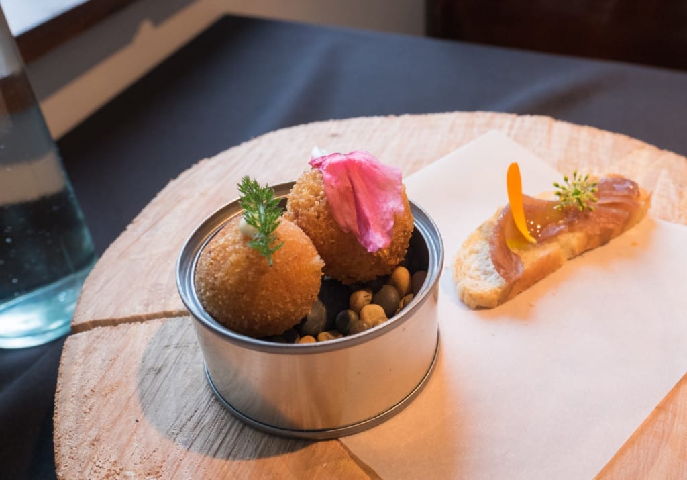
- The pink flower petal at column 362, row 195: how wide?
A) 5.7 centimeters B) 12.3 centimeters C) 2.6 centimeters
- C
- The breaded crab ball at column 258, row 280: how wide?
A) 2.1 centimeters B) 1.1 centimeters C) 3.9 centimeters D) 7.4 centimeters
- C
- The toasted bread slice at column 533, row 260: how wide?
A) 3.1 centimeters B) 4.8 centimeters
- A
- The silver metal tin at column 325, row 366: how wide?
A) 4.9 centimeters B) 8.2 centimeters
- B
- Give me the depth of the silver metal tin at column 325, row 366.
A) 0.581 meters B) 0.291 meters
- B
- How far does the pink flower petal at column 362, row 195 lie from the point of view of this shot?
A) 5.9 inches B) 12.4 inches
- B
